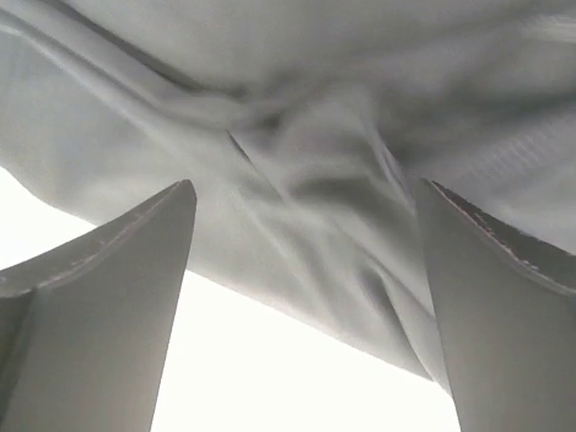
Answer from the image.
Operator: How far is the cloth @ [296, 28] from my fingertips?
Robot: ~7.3 centimetres
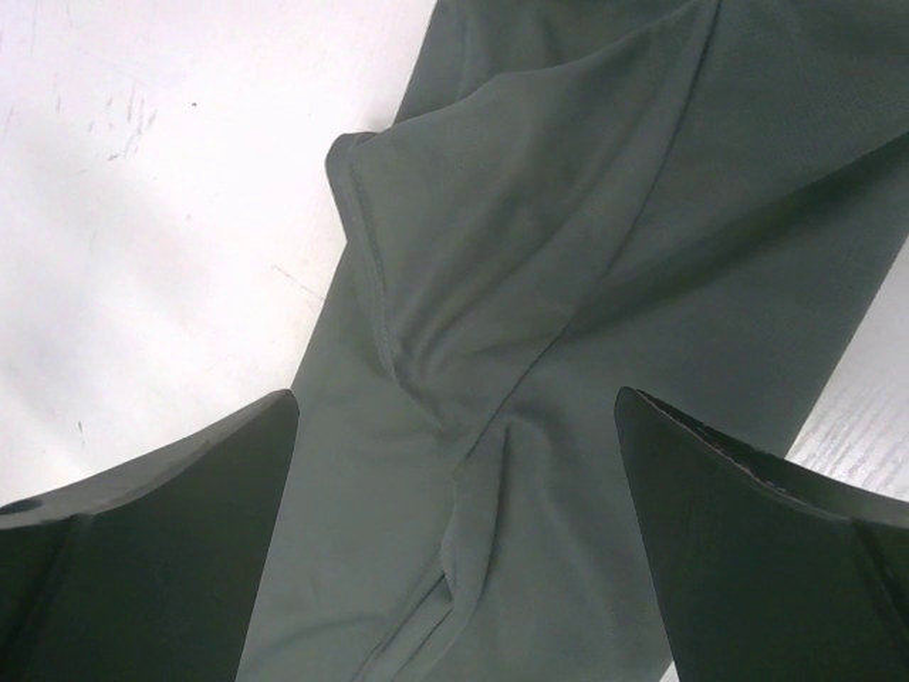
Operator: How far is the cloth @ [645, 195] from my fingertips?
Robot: ~10.7 centimetres
